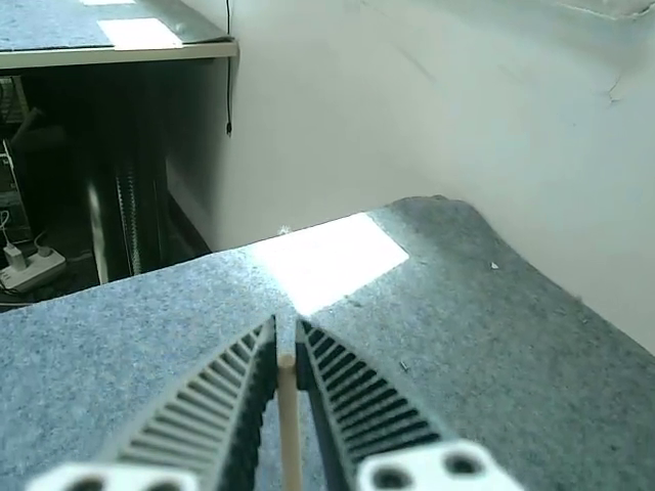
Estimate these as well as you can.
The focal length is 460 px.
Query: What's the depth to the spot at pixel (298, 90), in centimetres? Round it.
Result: Maybe 82 centimetres.
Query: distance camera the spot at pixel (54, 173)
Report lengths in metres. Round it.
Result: It's about 1.68 metres away.
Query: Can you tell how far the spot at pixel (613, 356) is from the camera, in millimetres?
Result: Estimated at 403 millimetres.
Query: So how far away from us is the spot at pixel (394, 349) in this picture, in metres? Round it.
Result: About 0.38 metres.
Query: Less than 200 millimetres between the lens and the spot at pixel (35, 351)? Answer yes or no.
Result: No.
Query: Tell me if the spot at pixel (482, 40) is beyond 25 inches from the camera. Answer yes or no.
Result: No.
